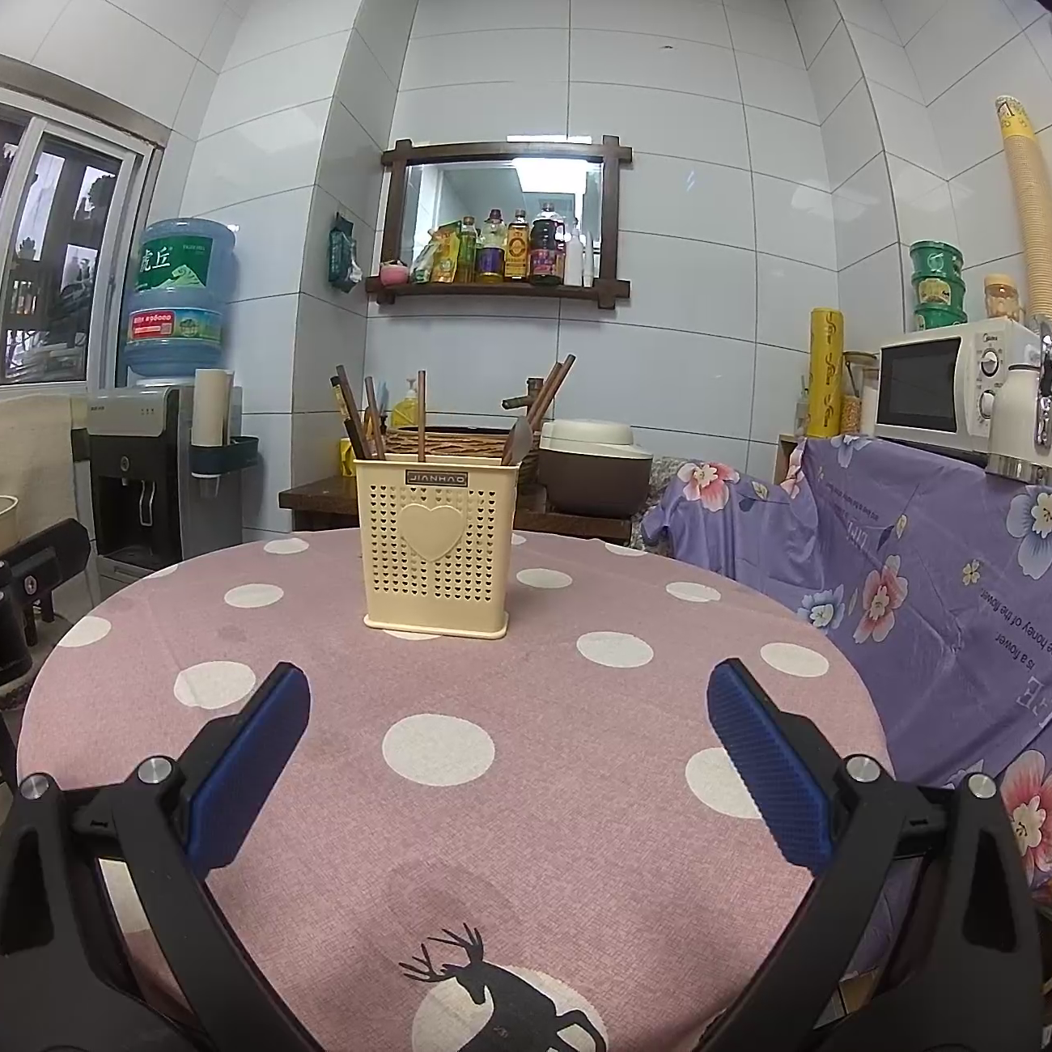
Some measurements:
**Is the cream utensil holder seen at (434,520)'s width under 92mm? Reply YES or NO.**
NO.

